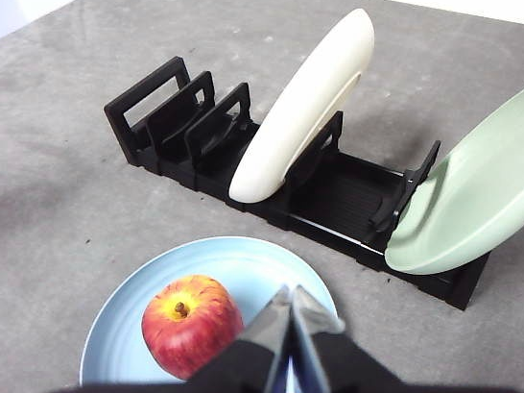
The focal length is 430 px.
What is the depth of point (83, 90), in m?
0.627
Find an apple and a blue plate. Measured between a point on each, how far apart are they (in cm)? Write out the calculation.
Apple: pixel (191, 320), depth ≈ 29.1 cm
Blue plate: pixel (252, 267), depth ≈ 39.8 cm
Difference in the image plane ≈ 3.9 cm
Depth difference = 39.8 - 29.1 = 10.7 cm
Distance = √(difference in the image plane² + depth difference²) = √(3.9² + 10.7²) = 11.4 cm
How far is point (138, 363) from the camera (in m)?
0.348
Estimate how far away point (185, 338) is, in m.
0.286
